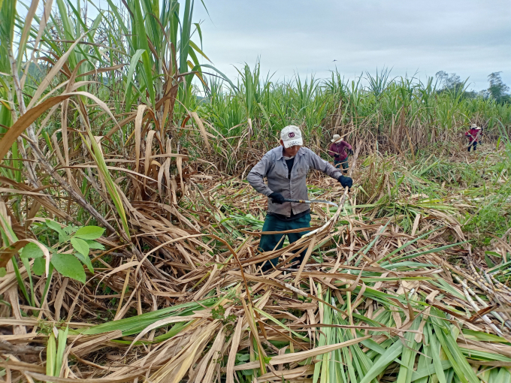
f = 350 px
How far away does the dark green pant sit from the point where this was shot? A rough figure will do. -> 11 ft.
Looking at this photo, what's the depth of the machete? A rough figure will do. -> 10 ft.
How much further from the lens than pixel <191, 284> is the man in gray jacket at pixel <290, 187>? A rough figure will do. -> 3 ft.
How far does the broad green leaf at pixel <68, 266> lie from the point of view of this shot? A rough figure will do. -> 5 ft.
